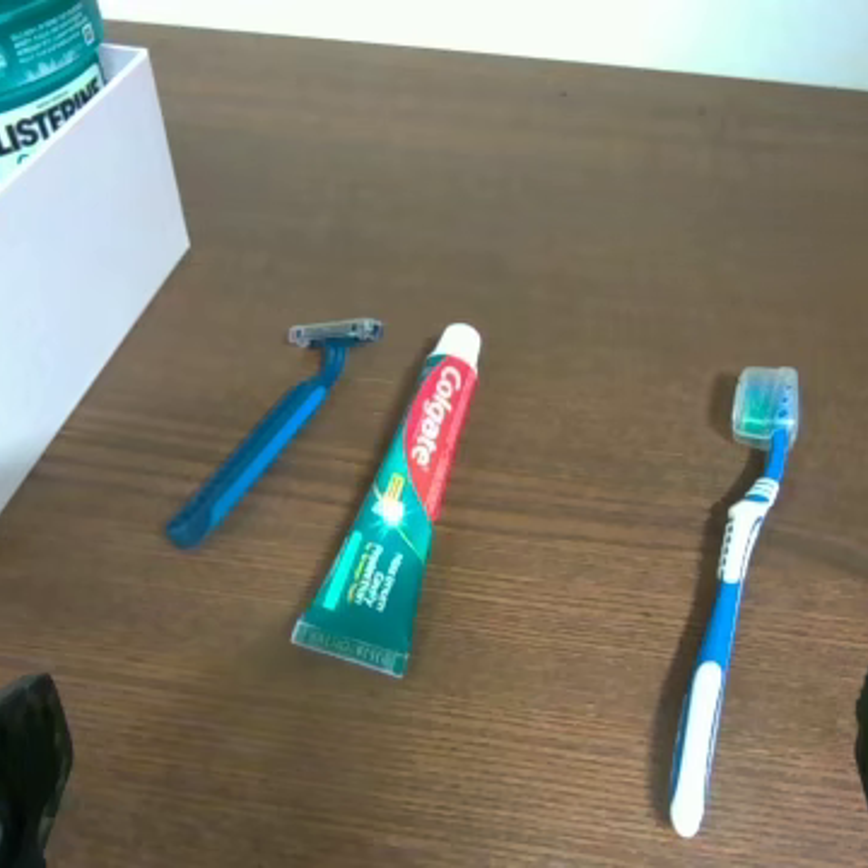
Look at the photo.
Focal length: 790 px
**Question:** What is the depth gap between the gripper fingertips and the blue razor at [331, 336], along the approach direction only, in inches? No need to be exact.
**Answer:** 10 inches

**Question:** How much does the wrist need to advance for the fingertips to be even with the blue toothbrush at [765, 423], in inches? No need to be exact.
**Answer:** 8 inches

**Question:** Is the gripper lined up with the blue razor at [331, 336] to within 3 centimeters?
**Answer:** no

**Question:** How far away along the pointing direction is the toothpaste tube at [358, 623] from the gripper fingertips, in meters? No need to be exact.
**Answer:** 0.12 meters

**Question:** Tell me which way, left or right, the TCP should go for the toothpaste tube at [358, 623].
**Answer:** left

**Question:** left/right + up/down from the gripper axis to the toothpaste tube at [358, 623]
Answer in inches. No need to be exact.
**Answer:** left: 1 inch / down: 3 inches

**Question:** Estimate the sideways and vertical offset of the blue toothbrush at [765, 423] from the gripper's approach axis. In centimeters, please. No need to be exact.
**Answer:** right: 12 centimeters, then down: 5 centimeters

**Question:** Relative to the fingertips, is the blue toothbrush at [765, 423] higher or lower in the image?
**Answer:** higher

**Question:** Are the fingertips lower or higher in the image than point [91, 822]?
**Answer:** higher

